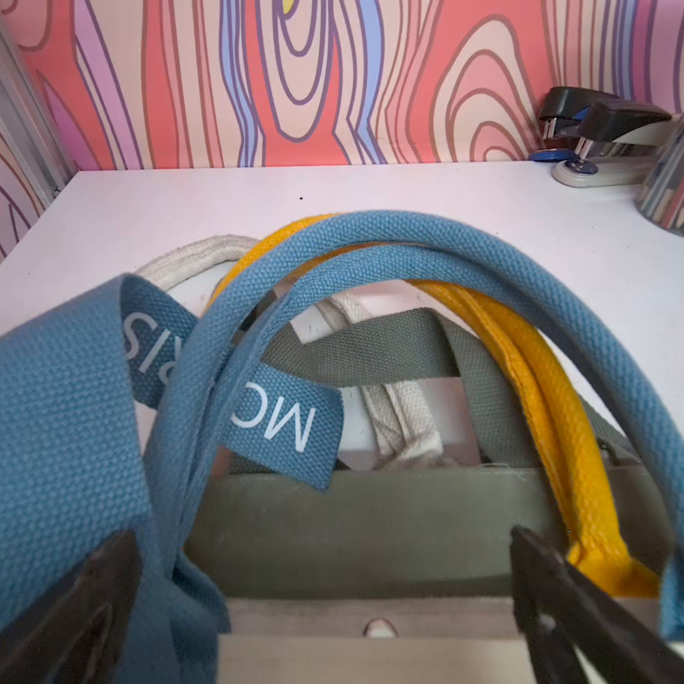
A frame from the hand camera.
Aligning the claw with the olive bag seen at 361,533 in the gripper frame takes 0.6 inches to the right and 1.4 inches down.
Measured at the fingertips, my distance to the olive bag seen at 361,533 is 2.0 inches.
